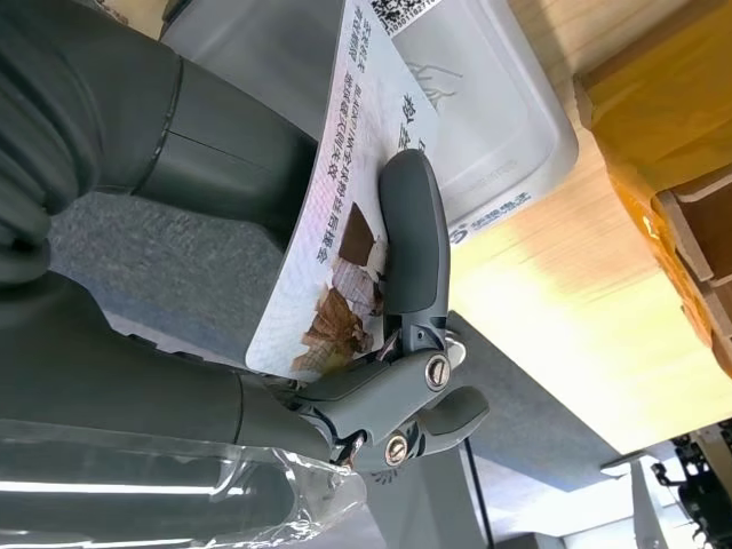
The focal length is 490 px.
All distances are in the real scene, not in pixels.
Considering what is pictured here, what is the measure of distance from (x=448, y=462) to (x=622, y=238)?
3.351ft

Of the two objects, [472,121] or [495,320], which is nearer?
[472,121]

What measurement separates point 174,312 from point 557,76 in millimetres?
1421

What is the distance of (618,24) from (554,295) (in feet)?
0.491

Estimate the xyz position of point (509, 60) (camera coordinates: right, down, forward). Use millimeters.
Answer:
(44, -65, 147)

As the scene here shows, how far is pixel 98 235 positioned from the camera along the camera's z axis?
1.190 meters

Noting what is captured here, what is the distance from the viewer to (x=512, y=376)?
2.037m

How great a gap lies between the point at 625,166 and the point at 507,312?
0.151 meters

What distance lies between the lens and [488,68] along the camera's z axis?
0.148 meters

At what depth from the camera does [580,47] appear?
172 millimetres

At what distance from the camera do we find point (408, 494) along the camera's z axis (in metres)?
1.073

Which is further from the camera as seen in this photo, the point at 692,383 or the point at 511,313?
the point at 692,383

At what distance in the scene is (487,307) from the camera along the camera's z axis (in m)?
0.279

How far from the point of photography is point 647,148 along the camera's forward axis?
140 millimetres

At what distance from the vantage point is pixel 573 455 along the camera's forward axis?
9.770 feet

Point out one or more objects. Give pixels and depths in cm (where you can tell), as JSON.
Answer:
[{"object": "white card reader", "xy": [487, 125], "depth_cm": 15.8}, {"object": "ID card", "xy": [333, 263]}]

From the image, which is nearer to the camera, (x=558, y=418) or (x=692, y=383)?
(x=692, y=383)

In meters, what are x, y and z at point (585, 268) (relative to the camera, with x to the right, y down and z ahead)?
(0.120, -0.003, 0.262)
